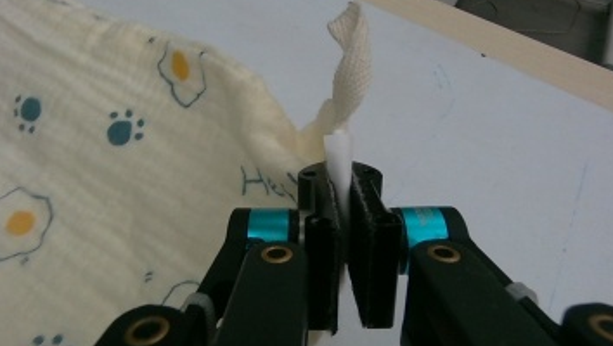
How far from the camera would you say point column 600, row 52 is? 132.4 centimeters
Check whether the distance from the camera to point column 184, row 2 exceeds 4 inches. Yes
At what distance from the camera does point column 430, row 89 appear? 20.9 centimeters
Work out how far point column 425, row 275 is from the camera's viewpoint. 6.6 centimeters
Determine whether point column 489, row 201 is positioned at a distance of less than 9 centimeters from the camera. No
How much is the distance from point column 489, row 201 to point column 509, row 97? 7.5 centimeters
